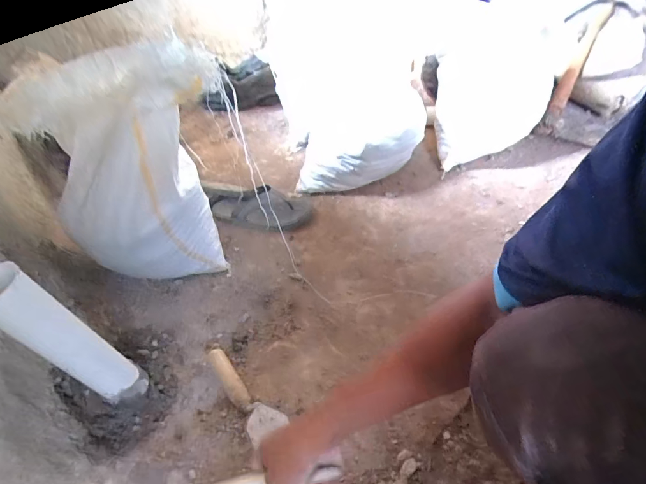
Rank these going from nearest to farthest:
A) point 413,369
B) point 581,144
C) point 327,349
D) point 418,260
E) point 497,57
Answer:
point 413,369
point 327,349
point 418,260
point 581,144
point 497,57

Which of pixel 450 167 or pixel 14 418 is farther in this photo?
pixel 450 167

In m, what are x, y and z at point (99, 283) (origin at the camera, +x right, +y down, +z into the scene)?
(-0.461, 0.086, 0.808)

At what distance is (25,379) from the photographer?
0.535m

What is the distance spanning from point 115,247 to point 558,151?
3.463 ft

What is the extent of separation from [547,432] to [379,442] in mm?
426

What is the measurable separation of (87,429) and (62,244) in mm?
426

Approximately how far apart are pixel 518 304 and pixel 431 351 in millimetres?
124

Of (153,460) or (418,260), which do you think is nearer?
(153,460)

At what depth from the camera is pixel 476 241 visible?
0.797 metres

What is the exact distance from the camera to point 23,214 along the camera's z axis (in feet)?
2.536

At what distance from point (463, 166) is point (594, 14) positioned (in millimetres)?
606

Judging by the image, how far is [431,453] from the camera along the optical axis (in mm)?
548

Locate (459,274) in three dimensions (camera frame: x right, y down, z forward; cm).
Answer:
(28.7, 6.9, 75.3)

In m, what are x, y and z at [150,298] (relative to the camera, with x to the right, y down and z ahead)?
(-0.364, 0.122, 0.817)

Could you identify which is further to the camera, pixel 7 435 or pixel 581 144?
pixel 581 144

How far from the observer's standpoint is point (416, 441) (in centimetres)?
56.0

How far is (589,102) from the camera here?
97.6 centimetres

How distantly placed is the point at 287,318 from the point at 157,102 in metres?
0.441

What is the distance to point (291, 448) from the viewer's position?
1.332 ft

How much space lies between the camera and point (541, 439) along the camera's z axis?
0.204 metres

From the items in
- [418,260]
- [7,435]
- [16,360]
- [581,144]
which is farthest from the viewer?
[581,144]

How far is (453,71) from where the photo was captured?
932 mm
